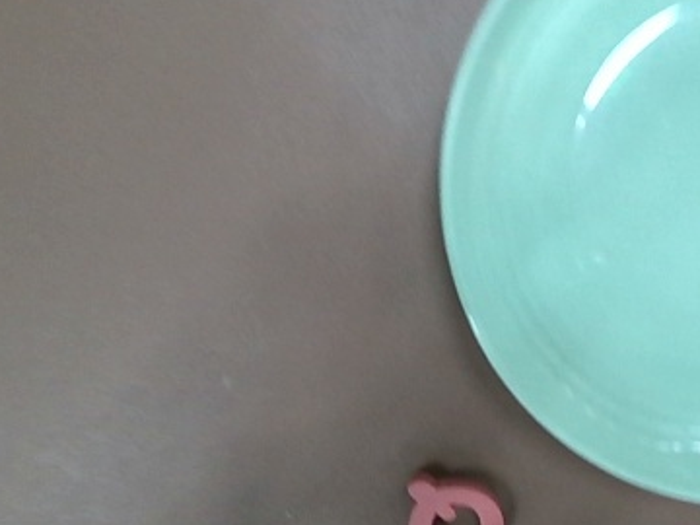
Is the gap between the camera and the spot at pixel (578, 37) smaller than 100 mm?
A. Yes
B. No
B

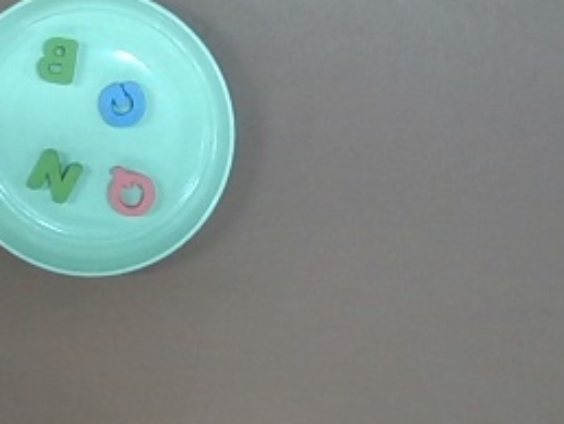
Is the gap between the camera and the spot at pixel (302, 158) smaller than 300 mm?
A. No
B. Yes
A

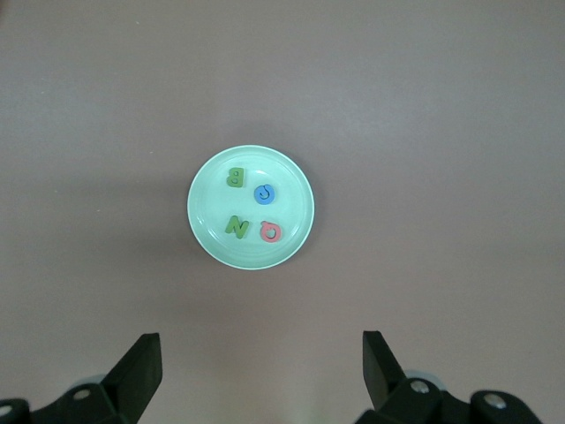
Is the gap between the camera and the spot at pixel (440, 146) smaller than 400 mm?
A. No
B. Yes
A

